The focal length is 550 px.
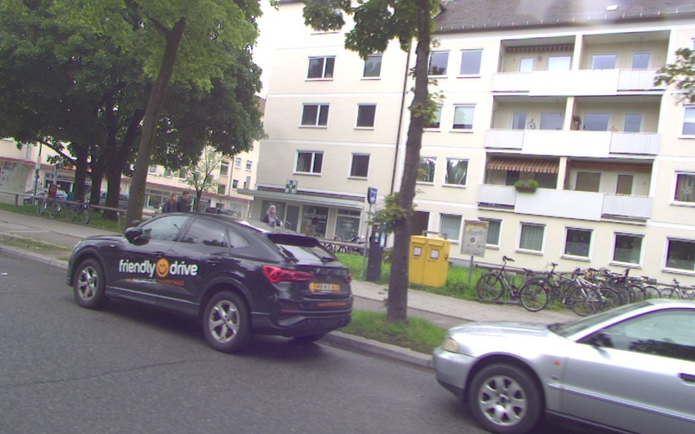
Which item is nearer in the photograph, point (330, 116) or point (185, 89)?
point (185, 89)

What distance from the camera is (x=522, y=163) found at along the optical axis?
94.5 ft

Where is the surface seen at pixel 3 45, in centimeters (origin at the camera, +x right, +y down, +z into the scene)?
(-1123, -536, 1823)

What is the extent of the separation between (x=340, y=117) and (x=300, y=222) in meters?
6.86

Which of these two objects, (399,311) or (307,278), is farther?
(399,311)

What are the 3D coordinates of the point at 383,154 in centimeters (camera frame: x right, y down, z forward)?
(211, -353, 3246)

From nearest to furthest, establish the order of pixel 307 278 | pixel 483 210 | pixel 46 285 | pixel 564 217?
pixel 307 278 < pixel 46 285 < pixel 564 217 < pixel 483 210

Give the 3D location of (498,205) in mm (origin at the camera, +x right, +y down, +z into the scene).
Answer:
(7934, -581, 28715)

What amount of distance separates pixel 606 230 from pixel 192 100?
1969cm

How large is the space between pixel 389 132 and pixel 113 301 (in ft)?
83.0

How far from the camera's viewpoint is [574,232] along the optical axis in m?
31.5

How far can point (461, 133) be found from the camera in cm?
3012

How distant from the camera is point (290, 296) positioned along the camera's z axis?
20.3 feet

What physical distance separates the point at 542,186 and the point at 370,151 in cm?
999

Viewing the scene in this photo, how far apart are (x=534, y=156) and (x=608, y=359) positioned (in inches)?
1005

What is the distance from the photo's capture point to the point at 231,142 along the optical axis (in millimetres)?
23032

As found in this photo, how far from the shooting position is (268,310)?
6149 mm

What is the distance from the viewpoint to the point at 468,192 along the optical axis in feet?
97.2

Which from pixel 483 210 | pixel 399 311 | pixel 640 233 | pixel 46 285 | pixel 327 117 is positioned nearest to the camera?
pixel 399 311

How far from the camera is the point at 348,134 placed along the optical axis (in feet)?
111

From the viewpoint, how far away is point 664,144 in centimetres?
2509

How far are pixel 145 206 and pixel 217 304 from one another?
672 centimetres

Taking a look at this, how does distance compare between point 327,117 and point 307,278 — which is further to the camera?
point 327,117
